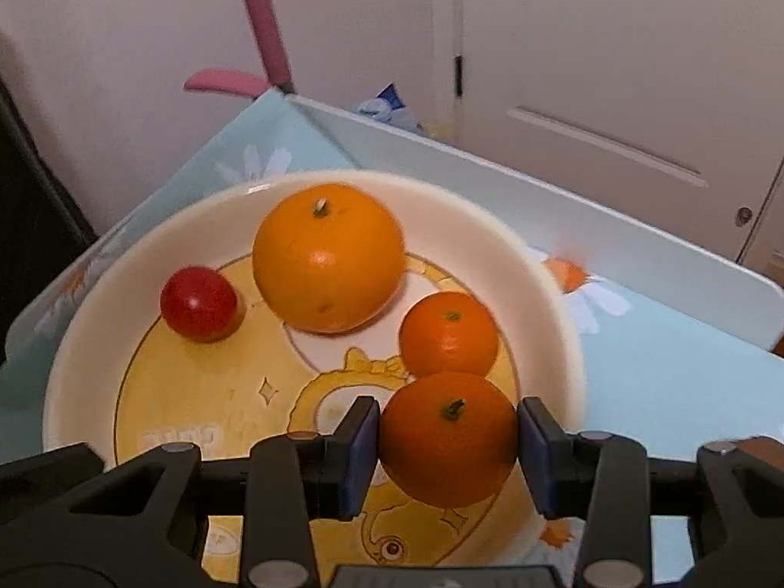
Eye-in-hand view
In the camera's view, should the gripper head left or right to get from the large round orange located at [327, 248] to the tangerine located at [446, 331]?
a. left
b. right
b
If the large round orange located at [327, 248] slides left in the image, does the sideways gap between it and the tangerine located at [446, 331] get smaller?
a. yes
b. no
b
